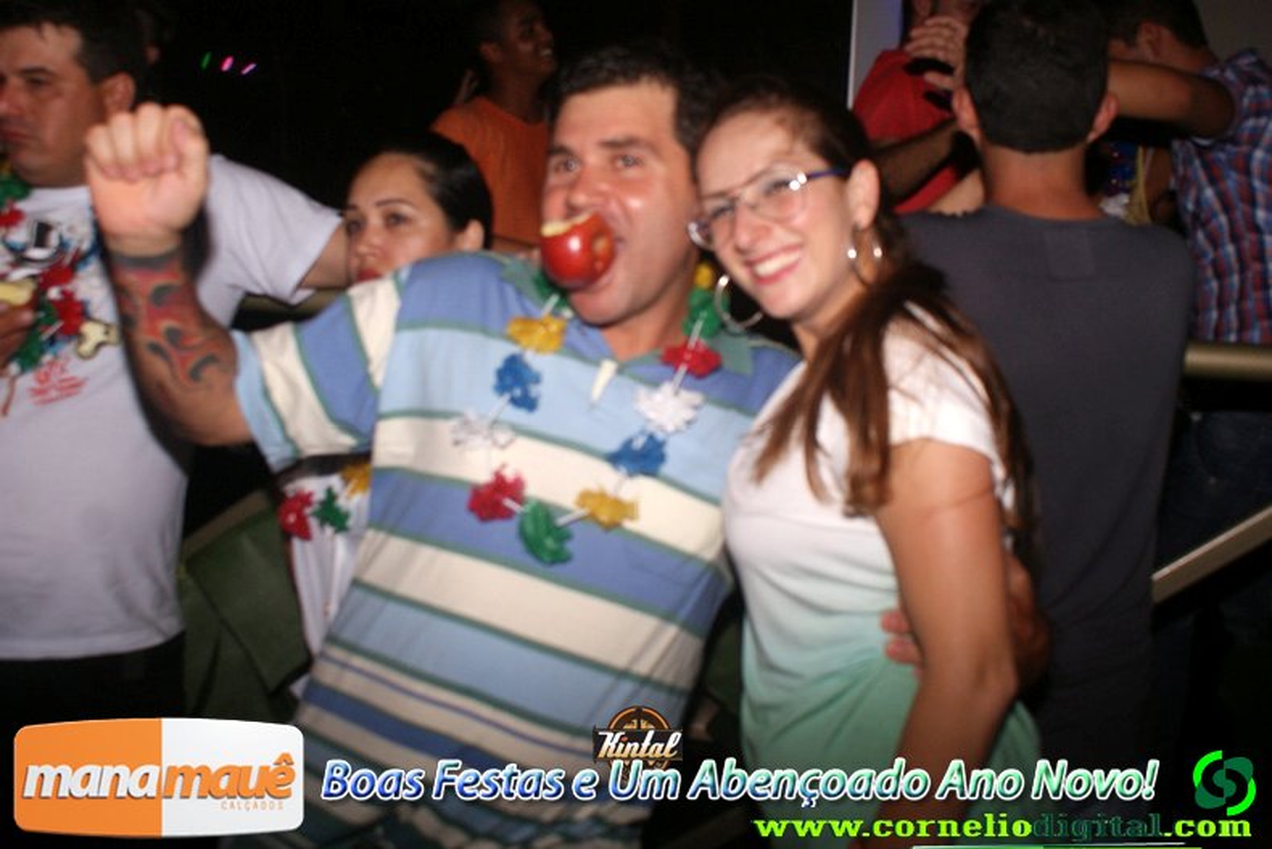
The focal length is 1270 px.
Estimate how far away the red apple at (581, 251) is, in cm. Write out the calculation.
Opposite edges: (577, 216), (577, 290)
Physical size: about 6.4 cm
Size in pixels = 290 - 216 = 74 px
Depth = focal length * physical size / size in pixels = 1270 * 6.4 / 74 = 109.8 cm
